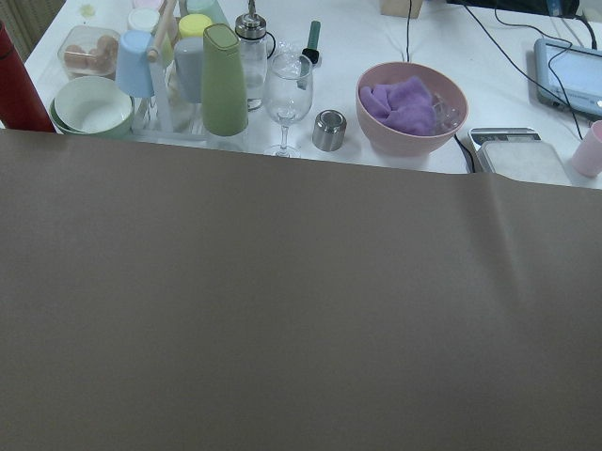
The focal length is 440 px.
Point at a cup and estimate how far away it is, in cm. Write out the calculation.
Location: (133, 74)
Endpoints: (133, 30), (135, 97)
Size in pixels = √((135 − 133)² + (97 − 30)²) = 67 px
Physical size ≈ 10.1 cm
Distance from the camera = focal length × physical size ÷ size in pixels = 440 × 10.1 ÷ 67 = 66.3 cm
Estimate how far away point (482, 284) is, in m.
0.553
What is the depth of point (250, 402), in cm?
45.0
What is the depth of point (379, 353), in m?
0.491
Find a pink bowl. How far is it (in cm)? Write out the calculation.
Location: (388, 140)
Endpoints: (356, 108), (467, 108)
Size in pixels = 467 − 356 = 111 px
Physical size ≈ 19.7 cm
Distance from the camera = focal length × physical size ÷ size in pixels = 440 × 19.7 ÷ 111 = 78.1 cm
